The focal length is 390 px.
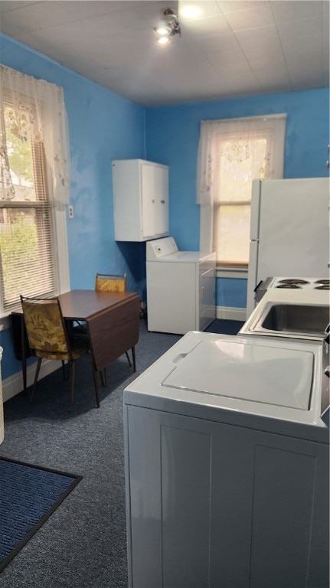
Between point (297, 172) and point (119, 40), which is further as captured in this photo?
point (297, 172)

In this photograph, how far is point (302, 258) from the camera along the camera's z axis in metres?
3.32

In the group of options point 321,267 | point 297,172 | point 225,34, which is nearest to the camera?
point 225,34

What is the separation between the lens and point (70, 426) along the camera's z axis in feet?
8.43

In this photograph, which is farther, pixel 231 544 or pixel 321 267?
pixel 321 267

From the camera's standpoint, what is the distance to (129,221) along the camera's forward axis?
4285mm

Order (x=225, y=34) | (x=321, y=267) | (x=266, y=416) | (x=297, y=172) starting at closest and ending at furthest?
(x=266, y=416) → (x=225, y=34) → (x=321, y=267) → (x=297, y=172)

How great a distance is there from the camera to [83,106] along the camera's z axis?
362 cm

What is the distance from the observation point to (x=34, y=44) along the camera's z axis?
287 centimetres

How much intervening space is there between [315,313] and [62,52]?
267cm

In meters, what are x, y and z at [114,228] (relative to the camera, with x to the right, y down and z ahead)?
(-0.56, -0.72, 4.35)

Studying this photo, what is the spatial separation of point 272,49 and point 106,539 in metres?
3.36

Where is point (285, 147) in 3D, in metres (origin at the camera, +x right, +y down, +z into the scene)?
(1.31, -1.58, 4.27)

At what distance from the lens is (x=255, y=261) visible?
11.4ft

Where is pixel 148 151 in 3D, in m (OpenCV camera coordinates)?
(-0.21, -1.77, 4.90)

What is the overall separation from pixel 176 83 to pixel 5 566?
3.91 metres

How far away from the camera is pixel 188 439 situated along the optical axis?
100 centimetres

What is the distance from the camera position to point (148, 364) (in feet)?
11.8

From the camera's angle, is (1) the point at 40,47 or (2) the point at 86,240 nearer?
(1) the point at 40,47

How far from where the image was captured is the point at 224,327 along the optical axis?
4590mm

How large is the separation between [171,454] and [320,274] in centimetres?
269

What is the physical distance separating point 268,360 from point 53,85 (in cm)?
291

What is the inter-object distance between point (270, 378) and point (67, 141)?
288 centimetres
